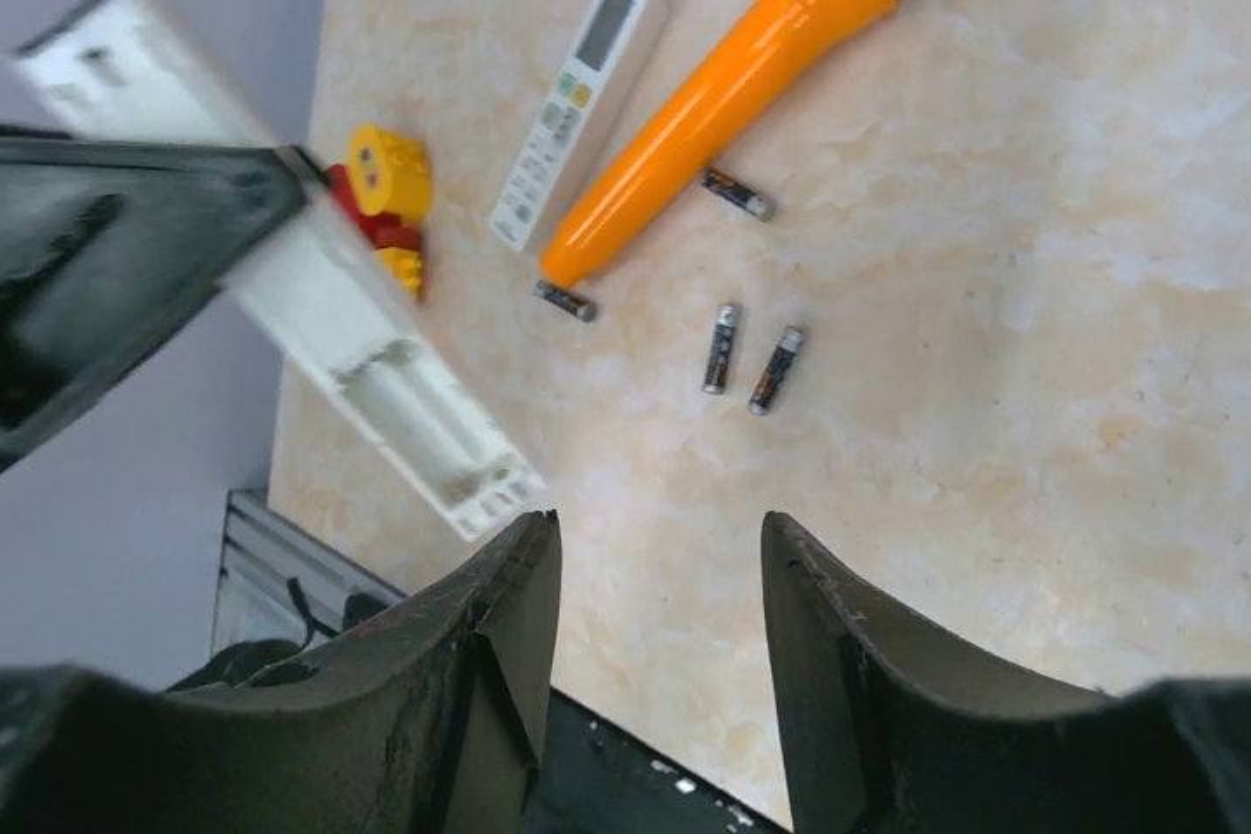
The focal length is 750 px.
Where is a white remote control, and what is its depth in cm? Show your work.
Location: (575, 96)
Edges: (546, 103), (607, 133)
Span in pixels = sqrt((607 - 546)**2 + (133 - 103)**2) = 68 px
Real span ~ 3.7 cm
Depth = focal length * real span / span in pixels = 750 * 3.7 / 68 = 40.8 cm
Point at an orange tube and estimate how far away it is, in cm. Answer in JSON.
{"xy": [786, 33], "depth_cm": 30.1}
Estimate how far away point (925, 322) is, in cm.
30.4
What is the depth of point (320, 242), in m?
0.177
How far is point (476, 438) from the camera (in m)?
0.208
